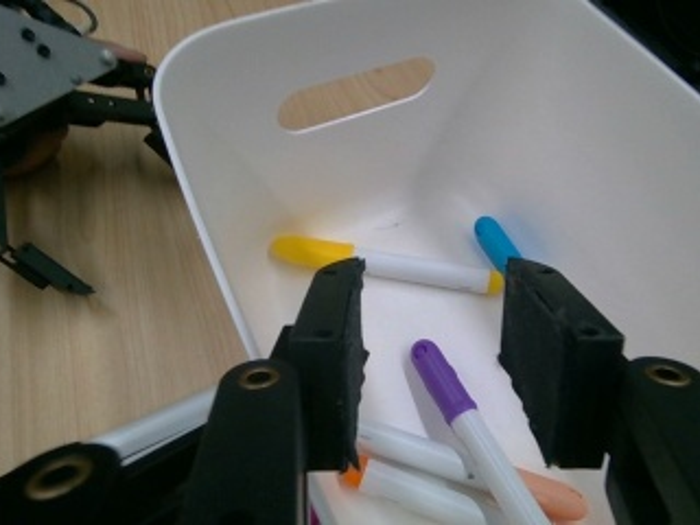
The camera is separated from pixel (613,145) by 20.8 centimeters.
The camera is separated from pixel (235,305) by 11.1 centimeters.
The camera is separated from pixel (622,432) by 6.9 centimeters.
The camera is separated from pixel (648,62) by 17.8 centimeters.
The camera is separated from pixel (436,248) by 29.9 centimeters.
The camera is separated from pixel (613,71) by 19.4 centimeters.
